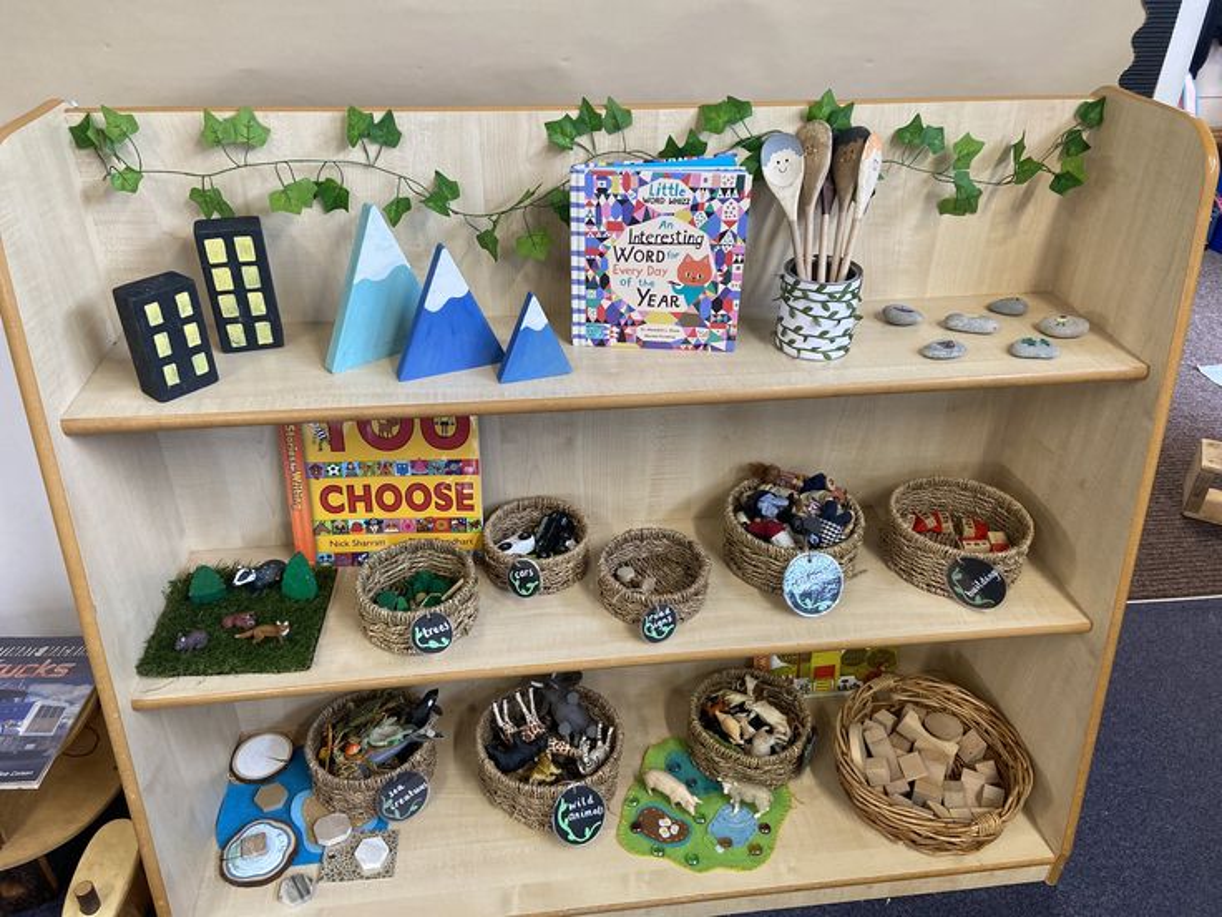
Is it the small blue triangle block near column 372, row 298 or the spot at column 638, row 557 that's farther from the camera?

spot at column 638, row 557

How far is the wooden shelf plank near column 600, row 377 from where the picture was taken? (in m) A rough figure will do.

1.5

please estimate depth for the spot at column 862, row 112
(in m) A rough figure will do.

1.5

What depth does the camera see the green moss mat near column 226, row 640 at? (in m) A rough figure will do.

1.6

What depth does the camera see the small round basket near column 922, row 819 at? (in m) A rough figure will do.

1.7

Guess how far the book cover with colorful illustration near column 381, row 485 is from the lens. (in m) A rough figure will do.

1.7

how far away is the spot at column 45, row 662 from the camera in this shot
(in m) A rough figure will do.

1.7

